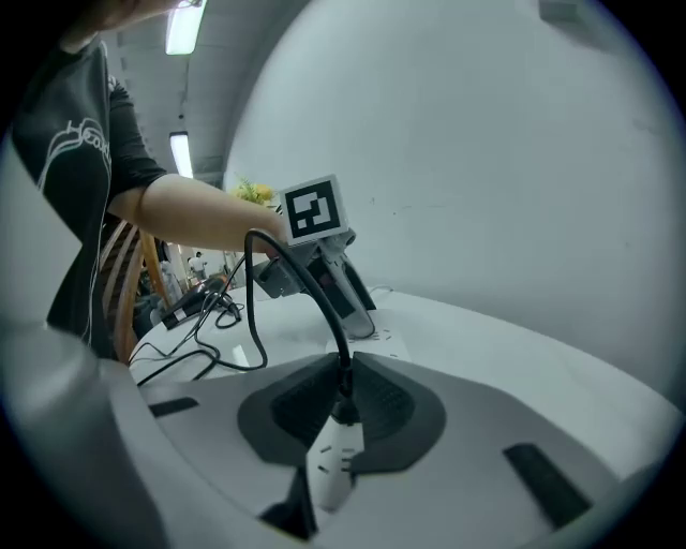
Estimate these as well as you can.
Q1. What is the depth value of the spot at pixel (214,340), in mm?
A1. 265 mm

Q2. Taking depth into account, what's the distance between the spot at pixel (351,129) and the spot at pixel (368,338), in mm?
A2. 492 mm

Q3. How far from the camera would you say the spot at pixel (476,253) is, in mm?
A3. 246 mm

Q4. Depth to the spot at pixel (212,370), please. Measure in mm.
A4. 188 mm

